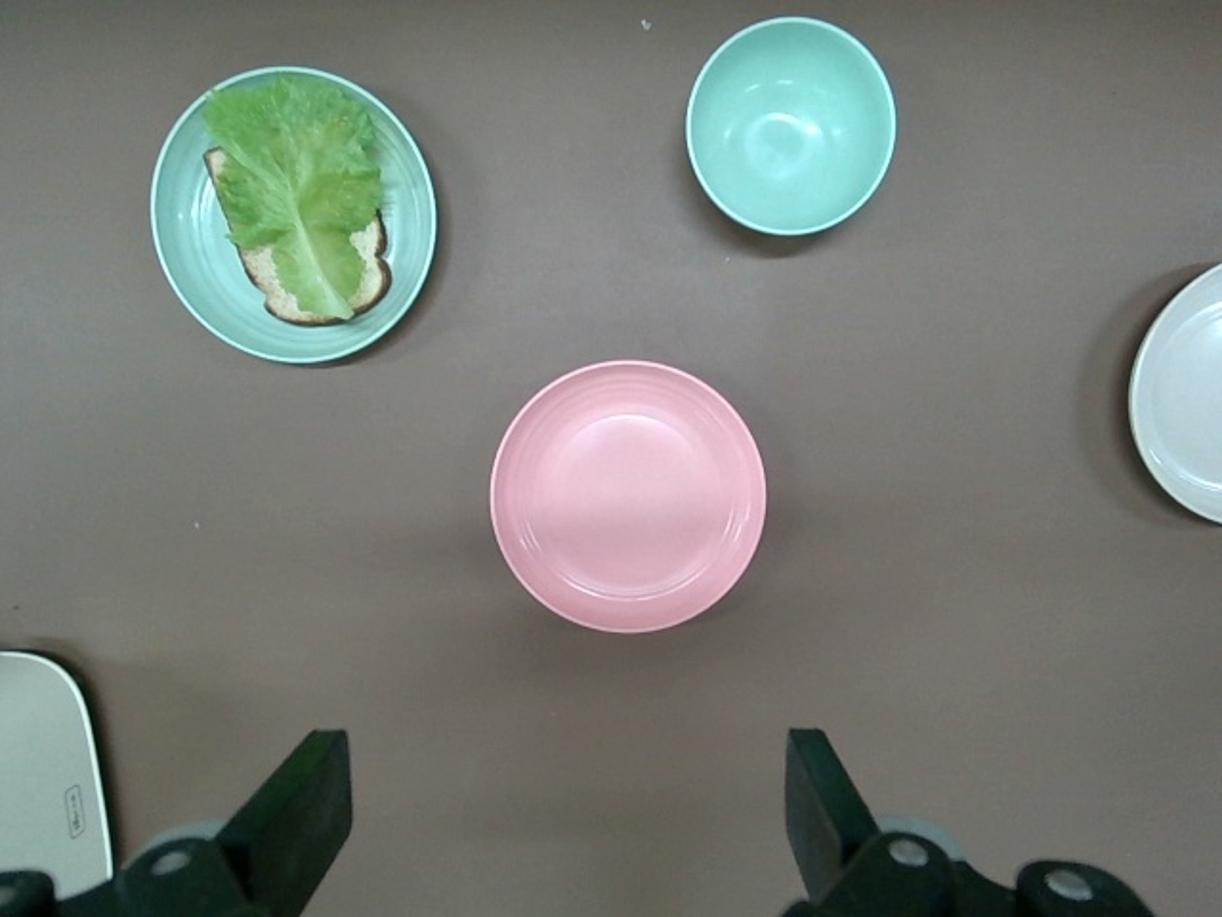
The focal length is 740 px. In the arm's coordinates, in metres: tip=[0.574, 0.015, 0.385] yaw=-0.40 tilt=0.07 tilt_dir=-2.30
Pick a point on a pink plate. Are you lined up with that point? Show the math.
Pink plate: pixel (625, 469)
Where the gripper would land: (614, 471)
Offset right in the image ≈ 0.008 m
Offset up in the image ≈ 0.002 m
Image right, in the arm's axes = (cos(yaw), sin(yaw)) = (cos(-0.40), sin(-0.40)) = (0.921, -0.389)
Image up, in the arm's axes = (-sin(yaw), cos(yaw)) = (0.389, 0.921)
Move = offset right * image right + offset up * image up = 0.008 * (0.921, -0.389) + 0.002 * (0.389, 0.921) = (0.008, -0.001) m
New position = tip + move = (0.574, 0.015) + (0.008, -0.001) = (0.582, 0.014) m
Length of the move = sqrt(0.008^2 + (-0.001)^2) = 0.008 m
Lined up (within 0.02 m)? 0.008 < 0.02, so yes
